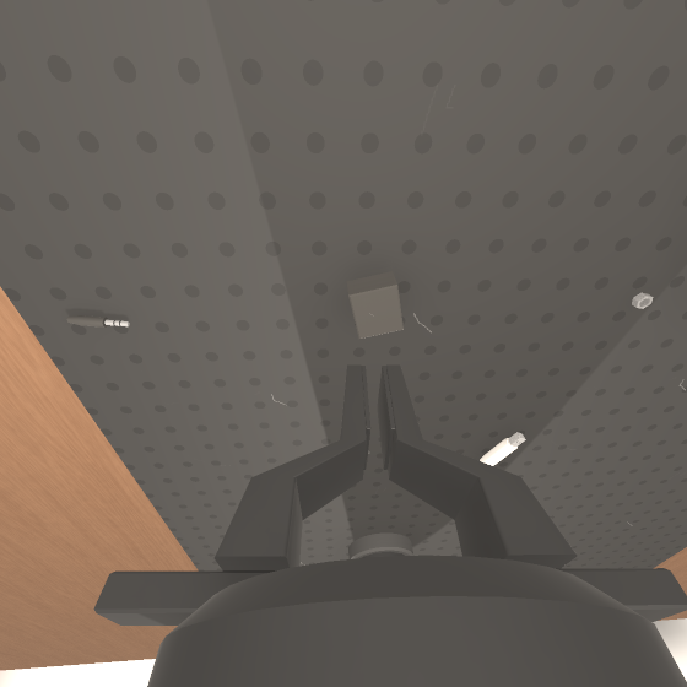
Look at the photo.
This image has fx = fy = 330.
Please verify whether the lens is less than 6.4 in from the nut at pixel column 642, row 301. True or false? False
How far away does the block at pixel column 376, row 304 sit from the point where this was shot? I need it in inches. ~8.0 in
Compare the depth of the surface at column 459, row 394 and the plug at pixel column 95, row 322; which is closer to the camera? The plug at pixel column 95, row 322
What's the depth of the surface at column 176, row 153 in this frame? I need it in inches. ~6.5 in
